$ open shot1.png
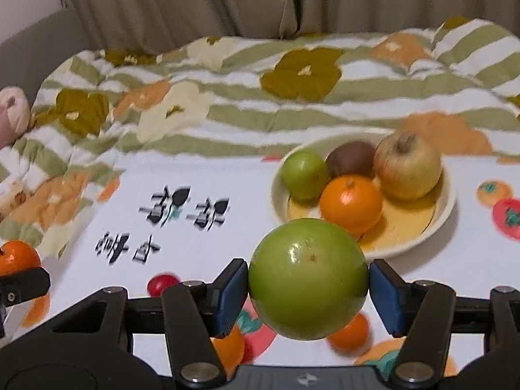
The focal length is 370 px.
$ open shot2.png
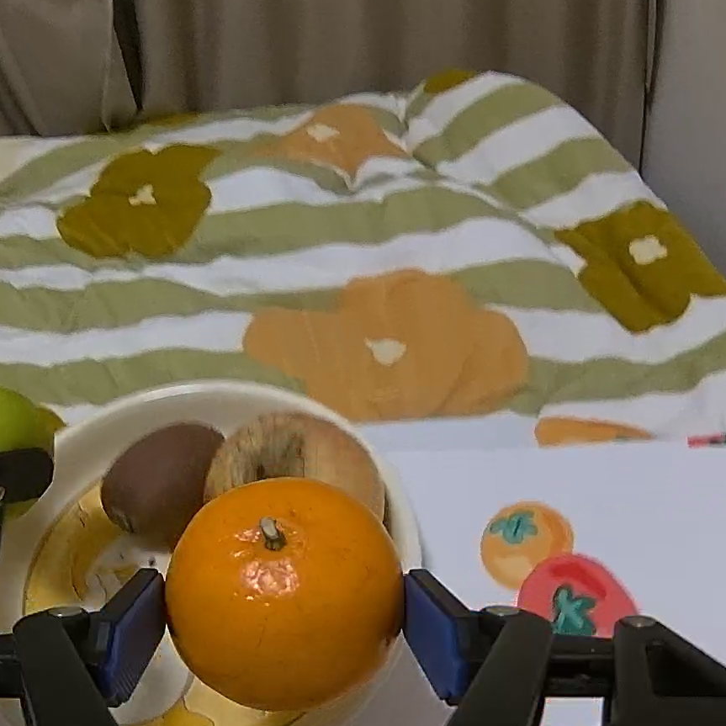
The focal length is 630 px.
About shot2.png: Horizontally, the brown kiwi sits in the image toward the left.
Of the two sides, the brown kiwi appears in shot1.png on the right.
